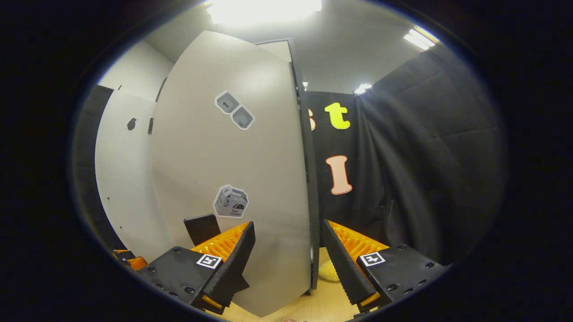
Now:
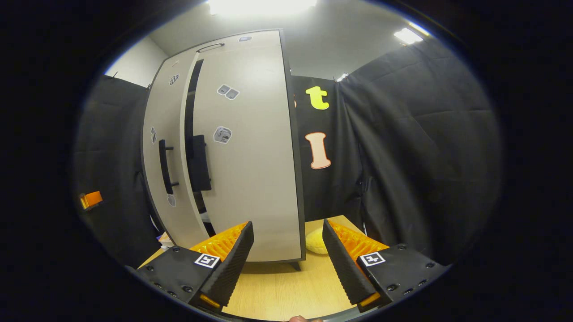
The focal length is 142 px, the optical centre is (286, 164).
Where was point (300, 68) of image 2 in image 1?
[316, 82]
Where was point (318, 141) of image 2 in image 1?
[339, 165]
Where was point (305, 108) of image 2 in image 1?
[324, 128]
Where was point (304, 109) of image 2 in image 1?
[323, 129]
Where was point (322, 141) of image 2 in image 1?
[343, 165]
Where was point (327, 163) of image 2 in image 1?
[349, 188]
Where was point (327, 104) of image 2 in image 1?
[347, 123]
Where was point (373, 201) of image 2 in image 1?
[393, 226]
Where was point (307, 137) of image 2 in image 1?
[327, 160]
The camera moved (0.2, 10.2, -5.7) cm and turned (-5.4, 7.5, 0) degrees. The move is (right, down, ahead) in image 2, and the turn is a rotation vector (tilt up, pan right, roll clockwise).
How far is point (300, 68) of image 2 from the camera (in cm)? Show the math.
Match in image 1: (316, 82)
Lens distortion: too large to triangulate
Depth ≈ 109.4 cm
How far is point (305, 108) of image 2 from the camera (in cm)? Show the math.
Match in image 1: (324, 128)
Lens distortion: too large to triangulate
Depth ≈ 100.5 cm
